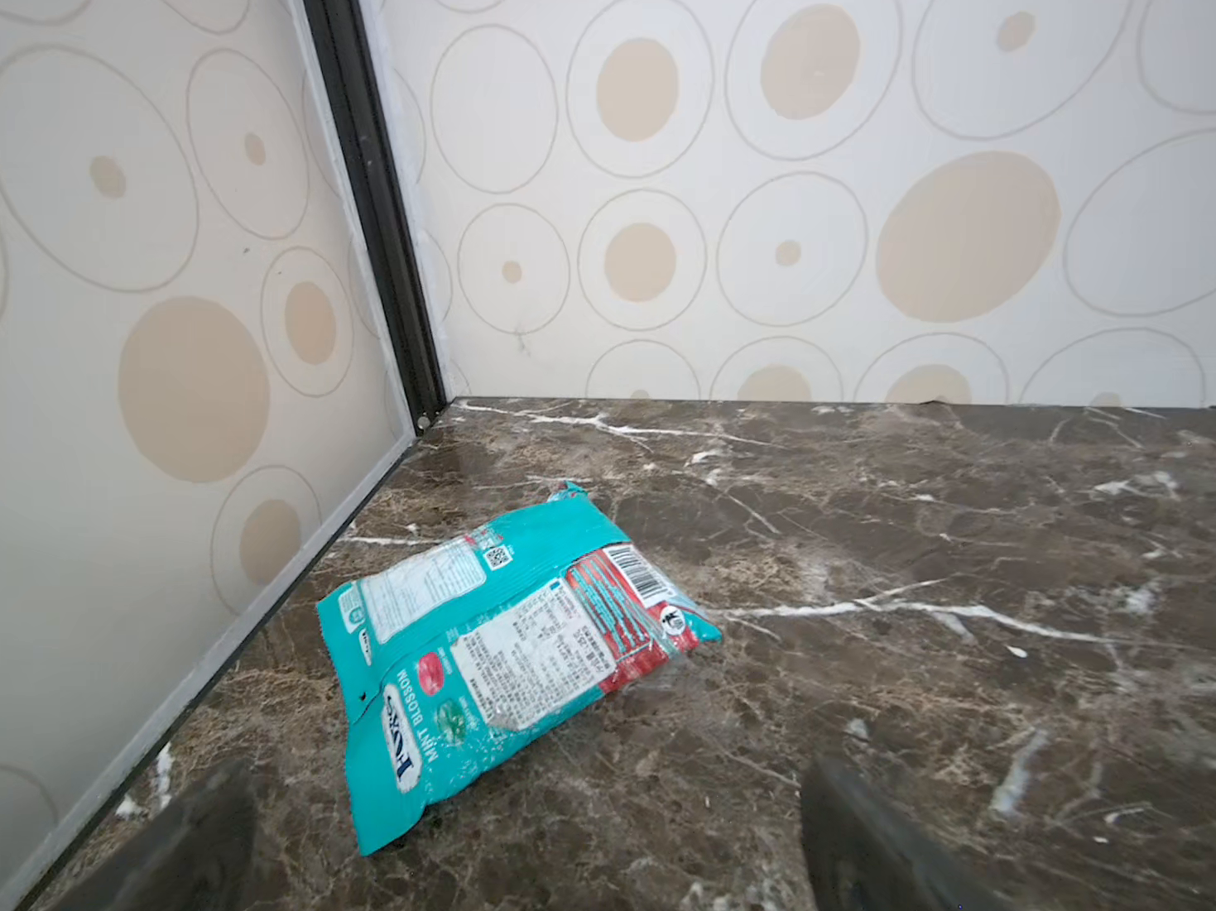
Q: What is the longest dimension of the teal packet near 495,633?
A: 6.0 inches
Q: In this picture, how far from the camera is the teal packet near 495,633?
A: 9.9 inches
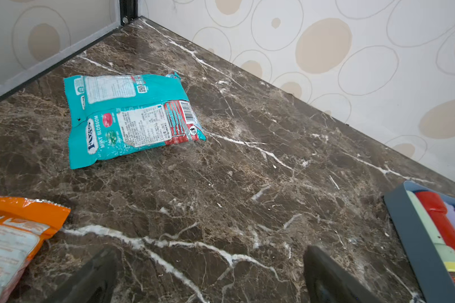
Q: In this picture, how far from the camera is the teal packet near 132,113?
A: 9.7 inches
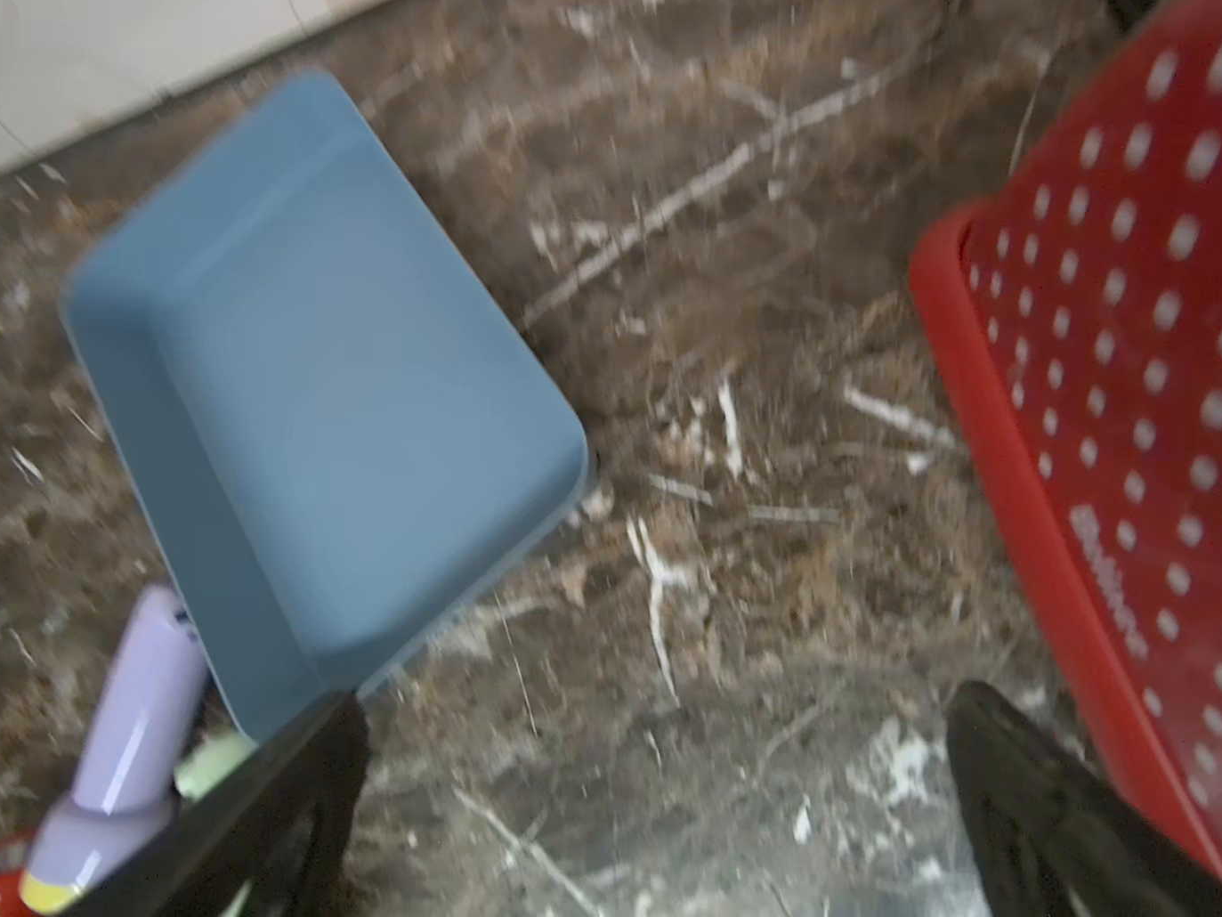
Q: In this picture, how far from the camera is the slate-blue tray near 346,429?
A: 12.3 inches
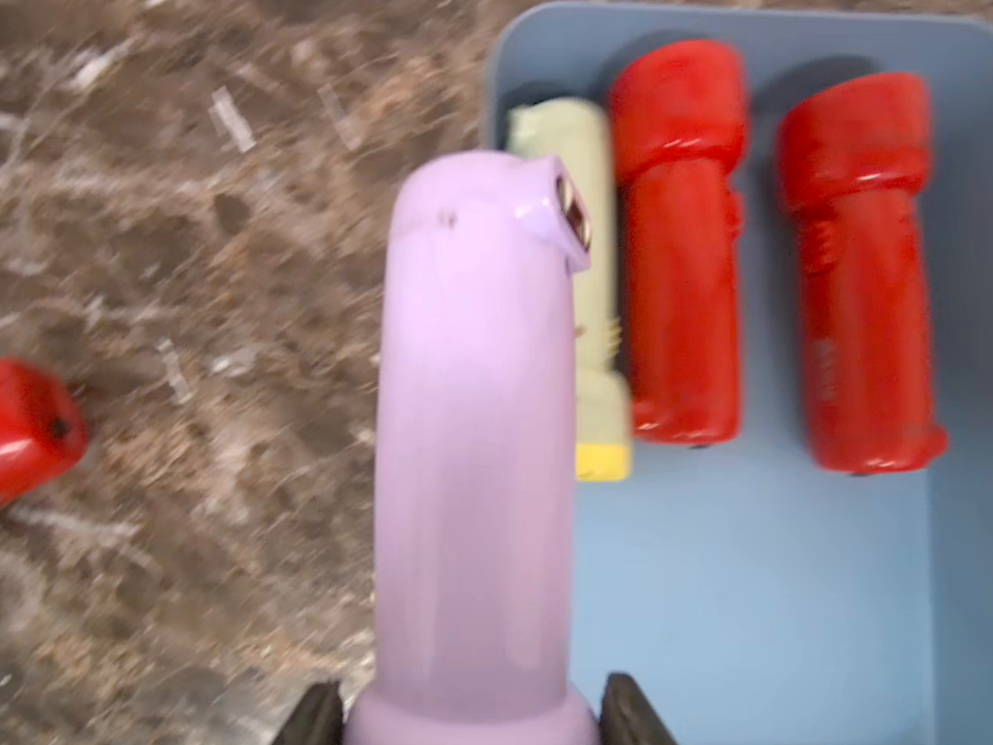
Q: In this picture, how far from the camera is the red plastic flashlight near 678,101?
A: 6.7 inches
